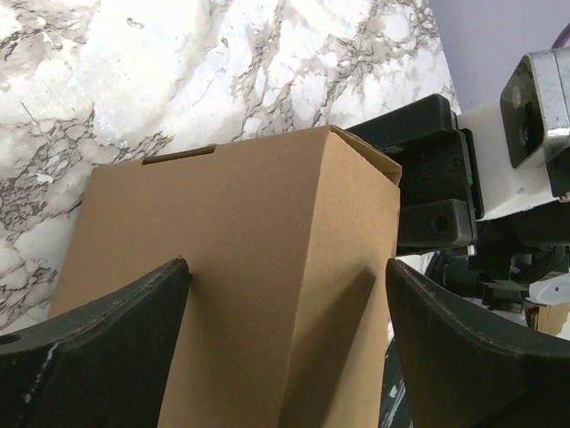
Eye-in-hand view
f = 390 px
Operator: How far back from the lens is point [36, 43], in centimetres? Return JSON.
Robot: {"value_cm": 23.9}
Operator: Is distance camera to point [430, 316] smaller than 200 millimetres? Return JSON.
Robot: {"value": true}
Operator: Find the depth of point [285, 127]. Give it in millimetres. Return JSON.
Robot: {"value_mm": 386}
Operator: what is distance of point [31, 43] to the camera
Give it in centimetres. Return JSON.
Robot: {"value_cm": 23.8}
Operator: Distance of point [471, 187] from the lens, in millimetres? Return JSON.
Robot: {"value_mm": 194}
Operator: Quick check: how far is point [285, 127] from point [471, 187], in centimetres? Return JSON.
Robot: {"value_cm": 22.6}
